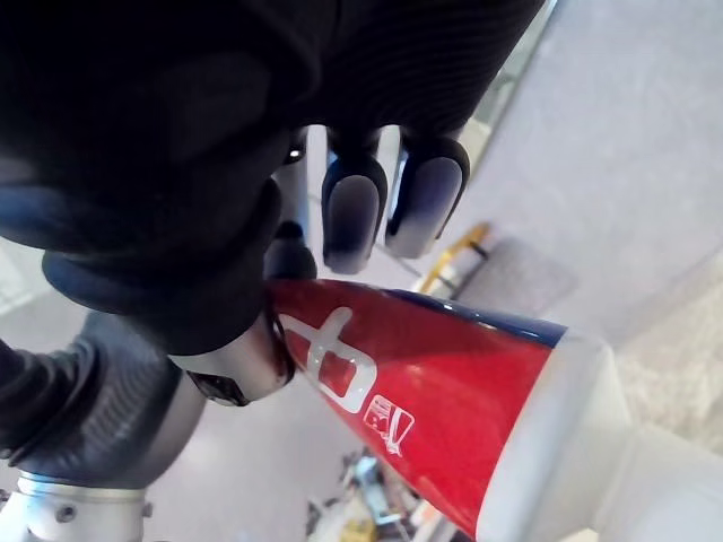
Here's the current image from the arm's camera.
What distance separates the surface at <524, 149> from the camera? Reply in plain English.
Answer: Estimated at 0.473m.
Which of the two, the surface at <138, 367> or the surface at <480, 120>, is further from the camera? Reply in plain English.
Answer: The surface at <480, 120> is the more distant one.
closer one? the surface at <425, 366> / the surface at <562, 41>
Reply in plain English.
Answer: Should be the surface at <425, 366>.
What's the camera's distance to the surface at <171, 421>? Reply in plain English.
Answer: About 0.206m from the camera.
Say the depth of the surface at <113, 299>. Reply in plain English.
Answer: Its depth is about 0.066m.
